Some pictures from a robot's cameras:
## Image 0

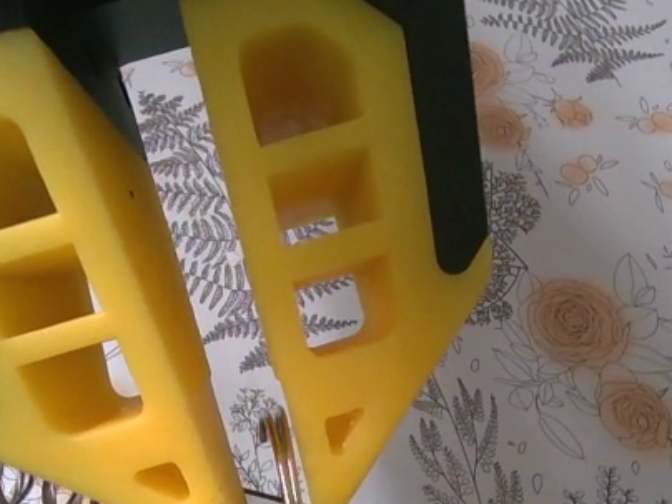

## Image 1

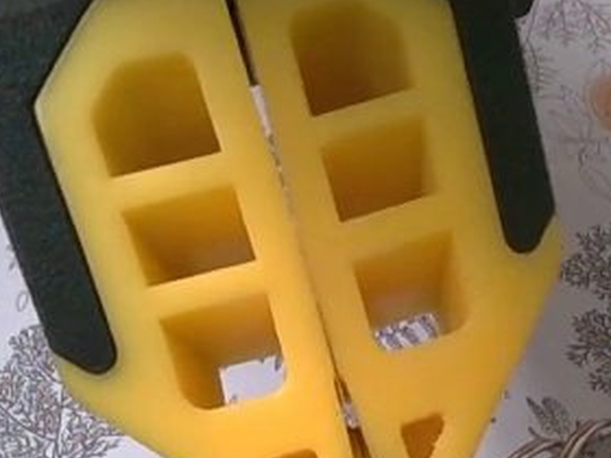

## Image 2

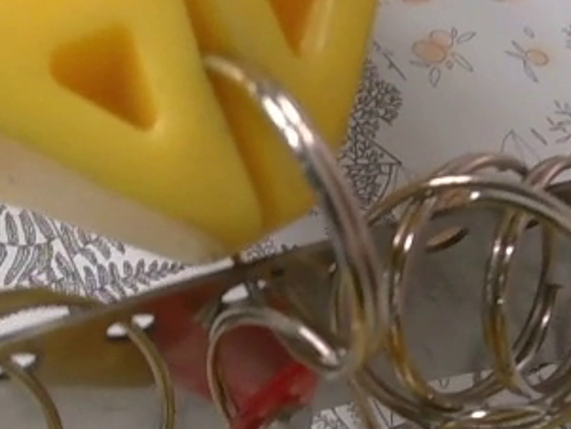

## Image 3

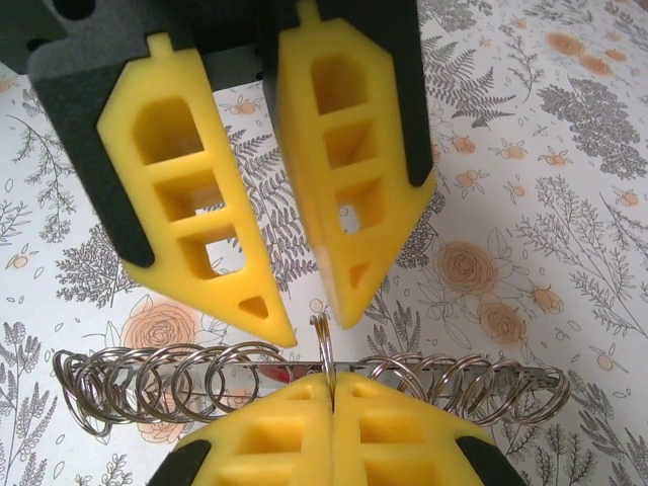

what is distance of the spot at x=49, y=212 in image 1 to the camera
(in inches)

About 3.3 inches

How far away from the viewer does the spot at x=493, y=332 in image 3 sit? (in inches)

About 9.5 inches

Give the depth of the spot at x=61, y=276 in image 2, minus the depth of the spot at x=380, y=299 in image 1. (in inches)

4.4 inches

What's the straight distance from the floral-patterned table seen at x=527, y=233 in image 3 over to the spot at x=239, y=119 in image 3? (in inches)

About 9.3 inches

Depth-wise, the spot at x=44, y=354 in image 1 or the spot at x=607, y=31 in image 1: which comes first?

The spot at x=44, y=354 in image 1

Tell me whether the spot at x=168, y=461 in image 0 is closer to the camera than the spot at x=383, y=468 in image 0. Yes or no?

Yes

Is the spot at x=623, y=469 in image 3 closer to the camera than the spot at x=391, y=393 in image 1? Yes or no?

No

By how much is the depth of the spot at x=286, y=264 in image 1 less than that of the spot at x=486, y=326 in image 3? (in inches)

6.3 inches

